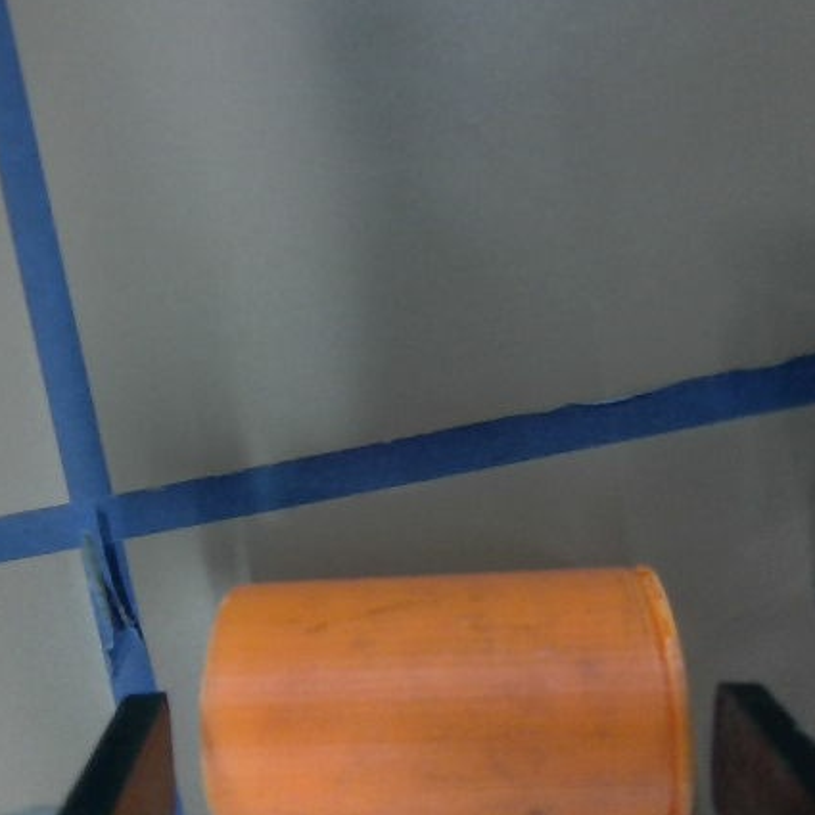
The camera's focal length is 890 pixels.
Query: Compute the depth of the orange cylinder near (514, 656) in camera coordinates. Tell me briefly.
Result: 15 cm or so.
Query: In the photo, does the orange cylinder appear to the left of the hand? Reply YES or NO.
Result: NO
